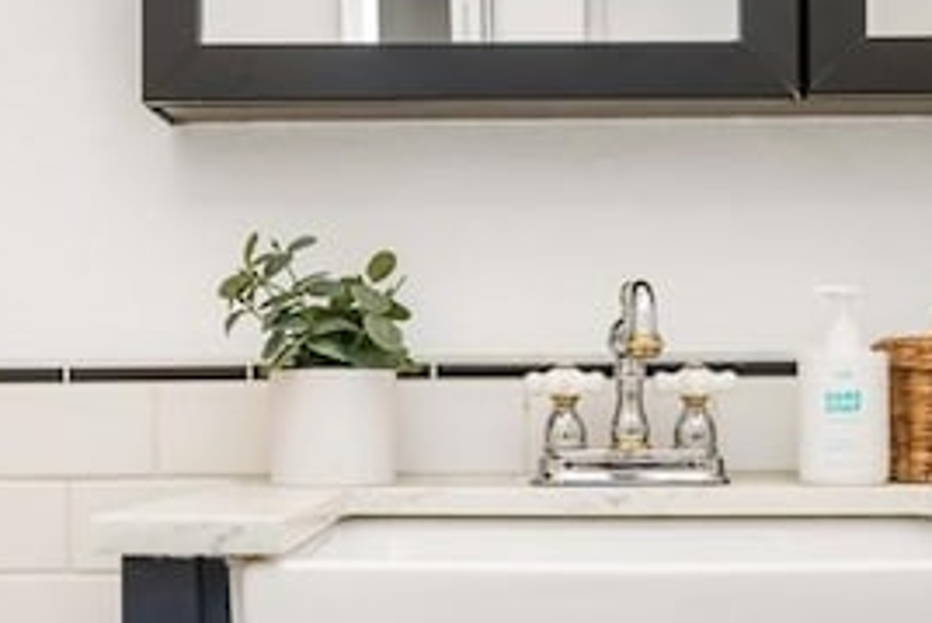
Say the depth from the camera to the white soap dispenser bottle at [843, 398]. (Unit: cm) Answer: 204.3 centimetres
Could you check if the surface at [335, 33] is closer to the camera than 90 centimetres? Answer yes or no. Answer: No
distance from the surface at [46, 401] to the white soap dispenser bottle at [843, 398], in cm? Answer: 69.5 centimetres
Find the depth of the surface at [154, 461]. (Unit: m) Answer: 2.192 metres
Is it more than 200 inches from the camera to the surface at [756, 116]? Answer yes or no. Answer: No
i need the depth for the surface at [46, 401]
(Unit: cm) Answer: 219.7 centimetres
